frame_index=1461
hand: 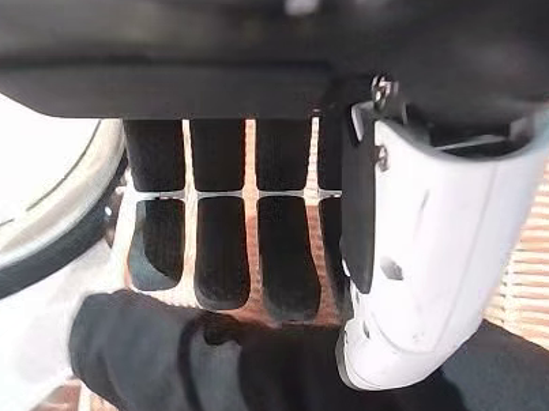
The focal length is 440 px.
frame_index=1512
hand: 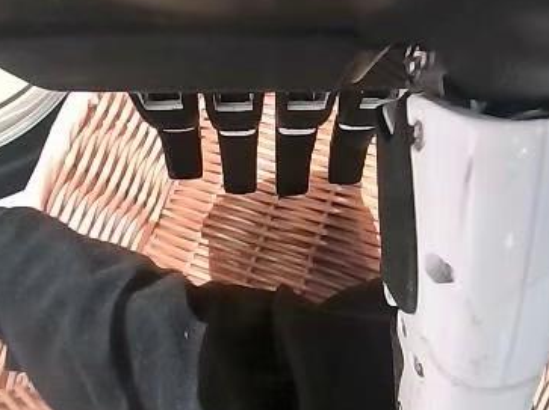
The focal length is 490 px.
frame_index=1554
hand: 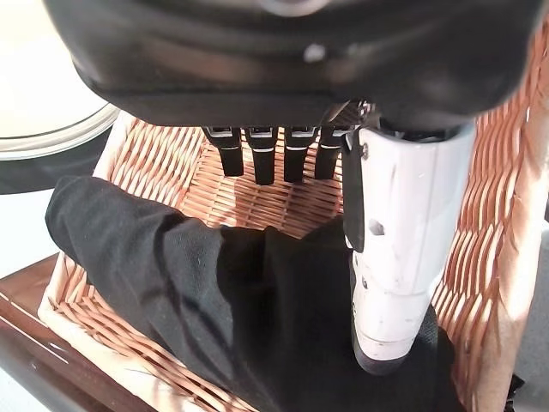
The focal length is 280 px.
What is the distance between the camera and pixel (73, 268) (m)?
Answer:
0.232 m
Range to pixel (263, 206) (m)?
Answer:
0.285 m
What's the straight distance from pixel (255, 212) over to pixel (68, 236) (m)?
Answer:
0.153 m
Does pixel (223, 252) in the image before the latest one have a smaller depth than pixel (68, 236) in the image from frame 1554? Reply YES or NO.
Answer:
NO
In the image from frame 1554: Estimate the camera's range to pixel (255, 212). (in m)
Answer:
0.286 m
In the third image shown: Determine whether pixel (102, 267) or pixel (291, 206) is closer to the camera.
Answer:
Pixel (102, 267)
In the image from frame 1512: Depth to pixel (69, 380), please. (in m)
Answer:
0.221 m
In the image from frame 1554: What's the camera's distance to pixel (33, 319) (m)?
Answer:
0.230 m
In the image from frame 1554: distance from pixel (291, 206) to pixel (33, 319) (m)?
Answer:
0.241 m
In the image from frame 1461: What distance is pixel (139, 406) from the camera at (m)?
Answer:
0.232 m
